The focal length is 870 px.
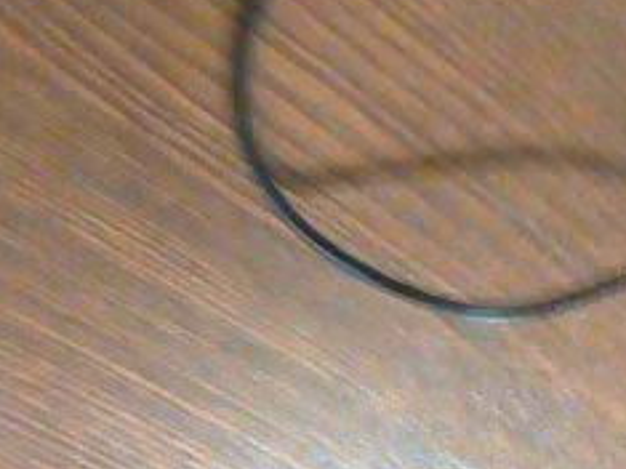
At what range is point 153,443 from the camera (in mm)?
199

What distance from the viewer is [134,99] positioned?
0.180 meters

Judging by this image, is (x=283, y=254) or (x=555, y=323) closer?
(x=283, y=254)

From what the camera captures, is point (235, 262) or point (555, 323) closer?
point (235, 262)

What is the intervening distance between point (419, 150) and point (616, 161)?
0.053 meters

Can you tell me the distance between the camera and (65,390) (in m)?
0.191

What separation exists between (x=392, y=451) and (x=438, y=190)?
0.064 meters

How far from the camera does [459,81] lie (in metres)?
0.196

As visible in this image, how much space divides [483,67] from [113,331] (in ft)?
0.333

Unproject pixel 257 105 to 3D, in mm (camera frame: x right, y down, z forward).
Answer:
(-12, -28, 186)

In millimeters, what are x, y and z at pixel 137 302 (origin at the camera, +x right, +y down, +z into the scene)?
(-38, 14, 190)

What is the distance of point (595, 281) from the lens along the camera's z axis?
21.8cm

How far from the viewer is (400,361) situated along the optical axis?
209 mm

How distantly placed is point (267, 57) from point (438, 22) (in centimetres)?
4.0

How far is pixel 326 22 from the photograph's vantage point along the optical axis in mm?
185

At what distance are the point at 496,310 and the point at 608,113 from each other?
0.182 feet

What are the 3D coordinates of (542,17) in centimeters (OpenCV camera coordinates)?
(5.4, -5.1, 19.8)

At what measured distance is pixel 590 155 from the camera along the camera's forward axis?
0.687ft

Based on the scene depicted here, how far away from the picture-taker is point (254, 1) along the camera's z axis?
180 mm

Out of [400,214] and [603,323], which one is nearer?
[400,214]

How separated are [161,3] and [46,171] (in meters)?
0.042
